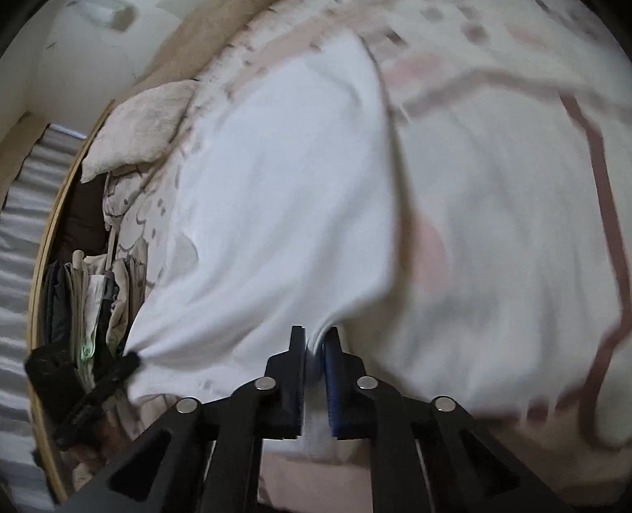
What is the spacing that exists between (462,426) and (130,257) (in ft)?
1.845

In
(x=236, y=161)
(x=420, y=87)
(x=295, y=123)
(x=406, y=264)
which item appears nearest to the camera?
(x=406, y=264)

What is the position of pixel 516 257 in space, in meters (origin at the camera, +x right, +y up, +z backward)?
(0.098, 0.001, -0.095)

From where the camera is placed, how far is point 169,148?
56.4 cm

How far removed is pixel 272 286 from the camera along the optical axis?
0.165 meters

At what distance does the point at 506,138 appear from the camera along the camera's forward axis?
0.354 ft

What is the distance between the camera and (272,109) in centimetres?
25.7

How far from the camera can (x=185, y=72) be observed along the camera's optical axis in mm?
655

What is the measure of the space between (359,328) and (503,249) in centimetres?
8.9

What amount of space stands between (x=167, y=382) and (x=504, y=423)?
272mm

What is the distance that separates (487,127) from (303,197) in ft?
0.453

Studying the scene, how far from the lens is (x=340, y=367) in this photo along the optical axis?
0.300 feet

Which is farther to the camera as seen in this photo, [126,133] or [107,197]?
[107,197]

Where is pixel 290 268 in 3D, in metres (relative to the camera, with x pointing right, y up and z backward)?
(-0.017, -0.008, -0.161)

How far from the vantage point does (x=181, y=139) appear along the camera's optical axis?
21.57 inches

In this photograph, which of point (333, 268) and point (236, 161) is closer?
point (333, 268)

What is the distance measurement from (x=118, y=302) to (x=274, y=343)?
38.4cm

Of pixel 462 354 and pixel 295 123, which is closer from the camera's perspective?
pixel 462 354

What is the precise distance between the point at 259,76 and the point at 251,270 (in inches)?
14.34

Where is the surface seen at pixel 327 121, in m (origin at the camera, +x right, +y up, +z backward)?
(0.010, 0.112, -0.189)

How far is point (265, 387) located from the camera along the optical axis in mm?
76

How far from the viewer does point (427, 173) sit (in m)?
0.138

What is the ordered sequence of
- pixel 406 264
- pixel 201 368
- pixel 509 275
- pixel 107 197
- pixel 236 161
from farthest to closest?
pixel 107 197
pixel 236 161
pixel 201 368
pixel 406 264
pixel 509 275
